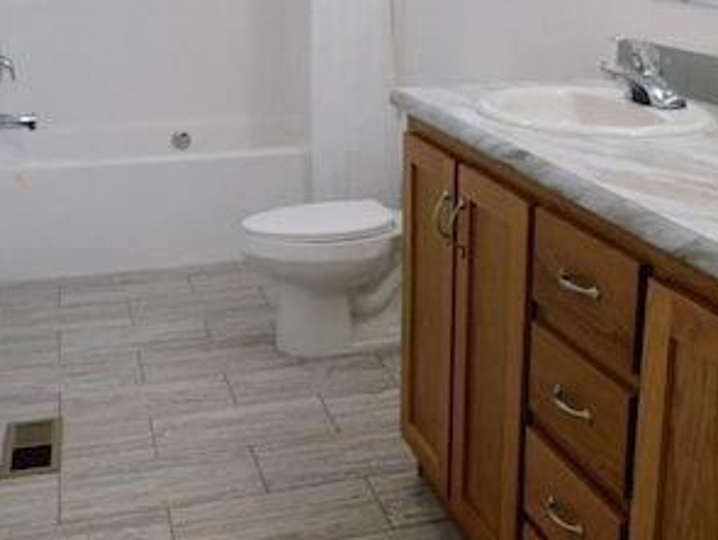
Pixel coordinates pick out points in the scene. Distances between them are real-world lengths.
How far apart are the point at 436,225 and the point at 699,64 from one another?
2.11 feet

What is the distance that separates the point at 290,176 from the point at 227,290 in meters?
0.59

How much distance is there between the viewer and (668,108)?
1915 mm

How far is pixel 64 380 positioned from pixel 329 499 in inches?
40.8

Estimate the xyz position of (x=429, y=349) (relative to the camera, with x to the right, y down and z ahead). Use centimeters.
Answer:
(16, 17, 219)

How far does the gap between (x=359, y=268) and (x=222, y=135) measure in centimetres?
173

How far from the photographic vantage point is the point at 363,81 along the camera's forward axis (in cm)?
359

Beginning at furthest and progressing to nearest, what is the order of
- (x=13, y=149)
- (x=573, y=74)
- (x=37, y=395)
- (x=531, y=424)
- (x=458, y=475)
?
(x=13, y=149) → (x=37, y=395) → (x=573, y=74) → (x=458, y=475) → (x=531, y=424)

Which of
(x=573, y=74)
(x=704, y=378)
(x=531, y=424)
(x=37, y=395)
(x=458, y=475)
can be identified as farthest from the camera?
(x=37, y=395)

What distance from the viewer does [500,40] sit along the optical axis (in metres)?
2.74

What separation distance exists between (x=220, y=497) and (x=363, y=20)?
72.8 inches

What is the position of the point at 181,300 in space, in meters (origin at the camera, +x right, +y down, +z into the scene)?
(-0.63, 0.10, 3.63)

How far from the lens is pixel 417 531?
7.47 feet

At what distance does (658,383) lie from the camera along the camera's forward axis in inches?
51.0

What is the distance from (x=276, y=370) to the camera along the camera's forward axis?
10.1ft

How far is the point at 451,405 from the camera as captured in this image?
2077mm

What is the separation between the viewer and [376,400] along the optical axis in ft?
9.45

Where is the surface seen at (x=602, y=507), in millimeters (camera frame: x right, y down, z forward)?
(358, 344, 1490)

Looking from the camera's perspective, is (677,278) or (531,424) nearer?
(677,278)

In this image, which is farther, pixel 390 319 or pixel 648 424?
pixel 390 319

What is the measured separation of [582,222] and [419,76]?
2072mm

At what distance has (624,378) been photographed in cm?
139
